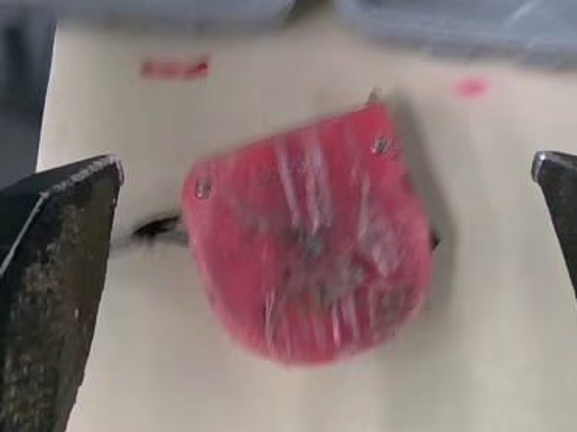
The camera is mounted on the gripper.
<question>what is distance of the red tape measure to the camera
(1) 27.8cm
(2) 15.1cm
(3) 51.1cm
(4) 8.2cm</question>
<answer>(2)</answer>
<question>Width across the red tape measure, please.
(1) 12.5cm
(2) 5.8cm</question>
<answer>(2)</answer>
